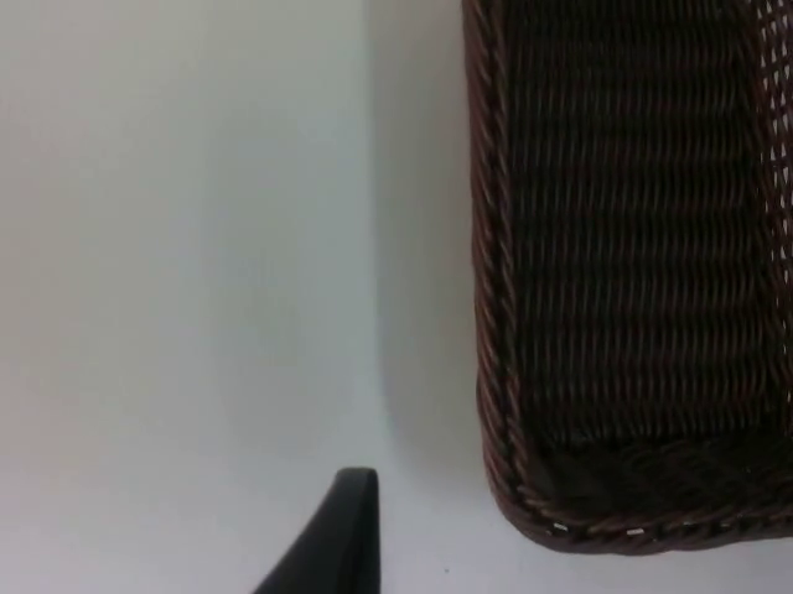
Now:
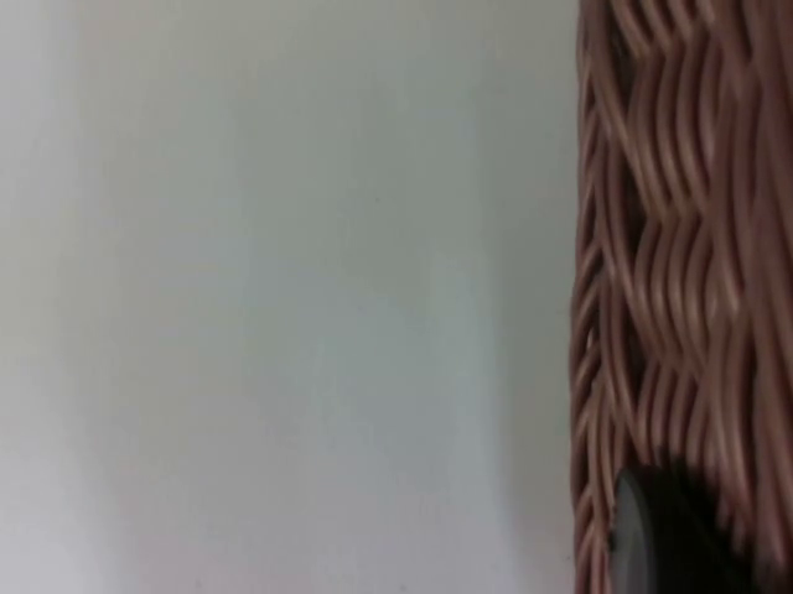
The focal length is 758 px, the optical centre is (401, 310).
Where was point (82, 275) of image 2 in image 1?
[331, 91]
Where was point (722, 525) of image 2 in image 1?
on the gripper
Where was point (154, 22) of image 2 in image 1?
out of view
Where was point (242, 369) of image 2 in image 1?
[419, 166]
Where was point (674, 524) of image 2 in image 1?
on the gripper
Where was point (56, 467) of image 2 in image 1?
[302, 202]
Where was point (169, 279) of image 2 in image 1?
[380, 102]
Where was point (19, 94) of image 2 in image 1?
out of view
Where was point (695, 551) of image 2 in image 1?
on the gripper
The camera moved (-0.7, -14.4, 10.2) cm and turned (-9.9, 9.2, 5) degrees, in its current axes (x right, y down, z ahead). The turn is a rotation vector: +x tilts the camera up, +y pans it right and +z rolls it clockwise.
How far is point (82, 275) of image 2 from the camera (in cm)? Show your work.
Match in image 1: (331, 91)
Lens distortion: small
With the camera's turn undone = (331, 91) rotated by (9.9, -9.2, -5) degrees = (169, -56)
Disparity in y = -56 - 275 = -331 px
Pixels from centre = -56 - 310 = -366 px
Depth = (focal length * move down - pixels from centre * move ahead) / disparity = (758 * (-14.4) - (-366) * 10.2) / (-331) = (-10915.2 - (-3733.2)) / (-331) = -7182 / (-331) = 21.7 cm
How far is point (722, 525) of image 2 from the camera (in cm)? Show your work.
Match in image 1: it moves with the camera, so can't triangulate
Depth by eye ≈ 11.9 cm
